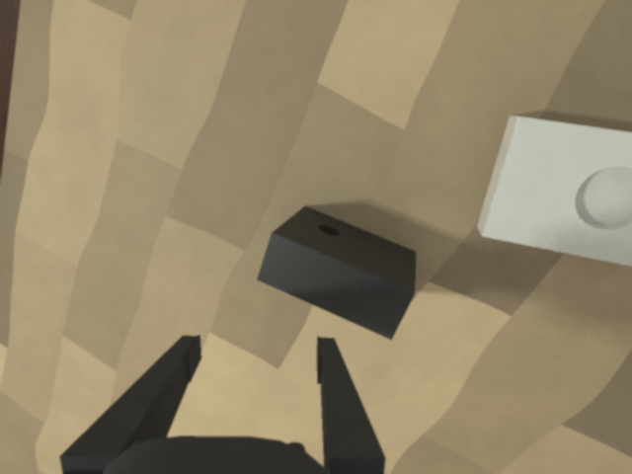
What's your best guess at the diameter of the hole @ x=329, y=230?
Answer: 12 mm
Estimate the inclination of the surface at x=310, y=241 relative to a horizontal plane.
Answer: 90°
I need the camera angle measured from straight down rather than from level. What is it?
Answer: 23°
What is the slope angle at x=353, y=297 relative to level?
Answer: 0°
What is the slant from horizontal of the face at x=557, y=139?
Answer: 0°
